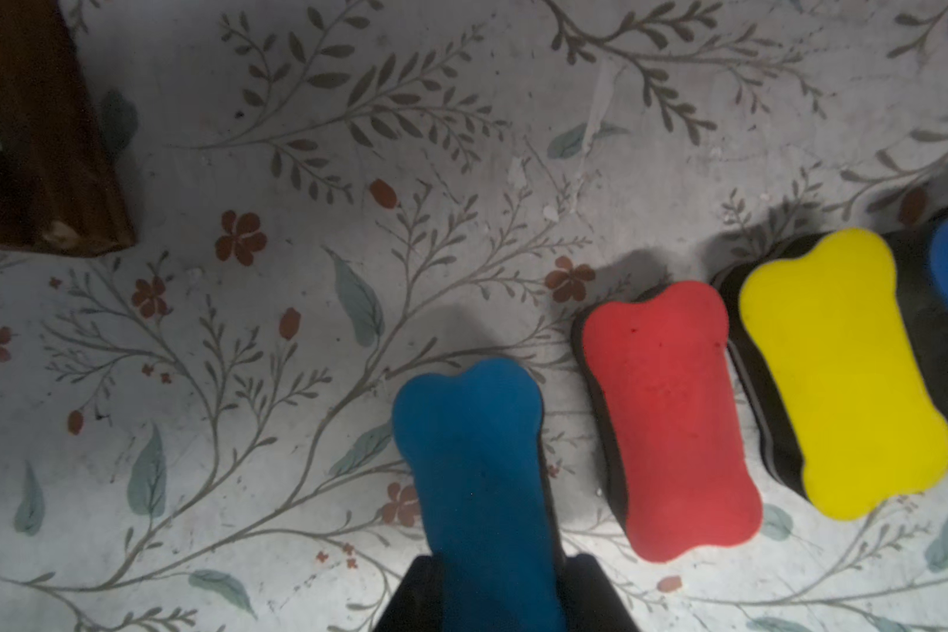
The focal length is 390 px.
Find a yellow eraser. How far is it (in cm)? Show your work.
Pixel: (822, 318)
Opposite edges: (805, 255), (893, 494)
Size in pixels = √((893 − 805)² + (494 − 255)²) = 255 px
Actual size ≈ 6.4 cm
Depth = focal length × actual size ÷ size in pixels = 390 × 6.4 ÷ 255 = 9.8 cm
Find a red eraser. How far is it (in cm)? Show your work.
Pixel: (685, 499)
Opposite edges: (644, 301), (699, 545)
Size in pixels = √((699 − 644)² + (545 − 301)²) = 250 px
Actual size ≈ 6.4 cm
Depth = focal length × actual size ÷ size in pixels = 390 × 6.4 ÷ 250 = 10.0 cm
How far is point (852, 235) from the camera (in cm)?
9.6
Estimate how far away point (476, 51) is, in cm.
11.3
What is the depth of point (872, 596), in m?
0.126
